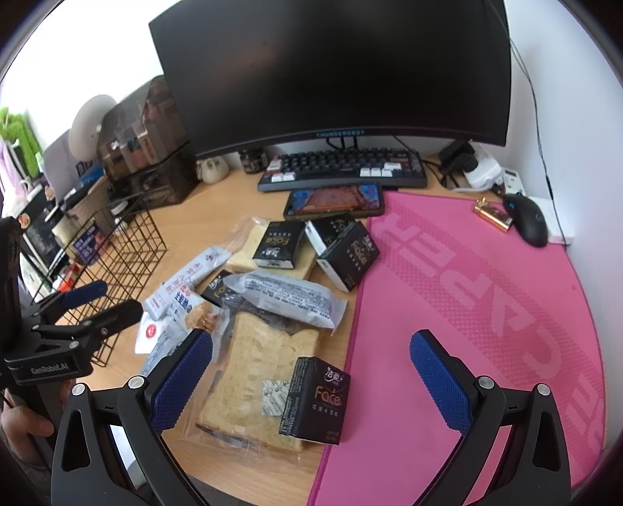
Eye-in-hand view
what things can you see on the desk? monitor, keyboard, phone, mouse, pink mat, bread in bags, small black packs, wire basket
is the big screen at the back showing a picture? no, the screen is dark.
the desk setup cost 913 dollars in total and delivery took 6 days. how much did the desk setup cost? 913 dollars
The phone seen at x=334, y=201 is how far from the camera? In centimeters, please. 35.6 cm
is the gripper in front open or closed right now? it's open
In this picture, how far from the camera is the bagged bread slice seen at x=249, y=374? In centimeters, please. 17.3 cm
